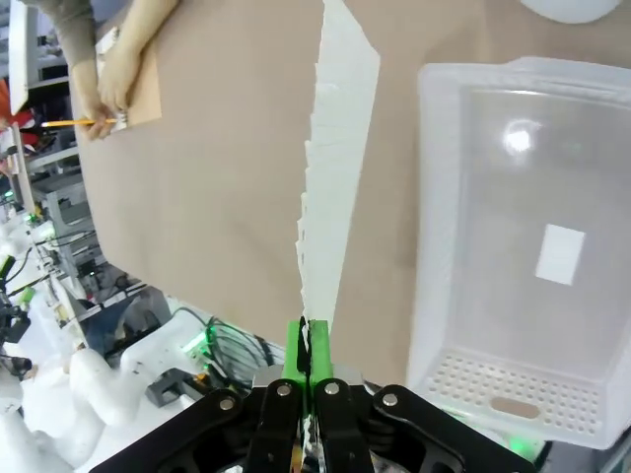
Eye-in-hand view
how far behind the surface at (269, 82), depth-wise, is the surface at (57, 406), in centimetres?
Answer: 204.6 cm
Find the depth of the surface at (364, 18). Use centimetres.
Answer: 28.1 cm
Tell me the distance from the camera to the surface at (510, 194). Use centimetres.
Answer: 26.6 cm
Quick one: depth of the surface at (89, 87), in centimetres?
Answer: 57.1 cm
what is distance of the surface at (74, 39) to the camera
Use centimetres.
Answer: 53.7 cm
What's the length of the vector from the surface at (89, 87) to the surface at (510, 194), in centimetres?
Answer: 74.1 cm
